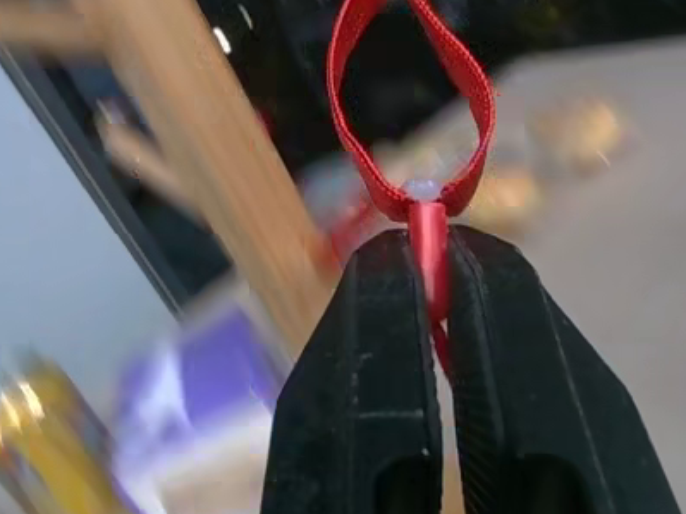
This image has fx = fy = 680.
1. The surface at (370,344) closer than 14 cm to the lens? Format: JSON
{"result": true}
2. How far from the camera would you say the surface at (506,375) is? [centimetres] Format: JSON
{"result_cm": 6.7}
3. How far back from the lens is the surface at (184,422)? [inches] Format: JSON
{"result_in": 15.1}
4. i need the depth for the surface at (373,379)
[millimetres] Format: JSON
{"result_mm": 68}
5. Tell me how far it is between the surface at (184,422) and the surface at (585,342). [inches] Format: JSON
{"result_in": 13.4}
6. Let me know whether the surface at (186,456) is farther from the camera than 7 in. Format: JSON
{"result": true}
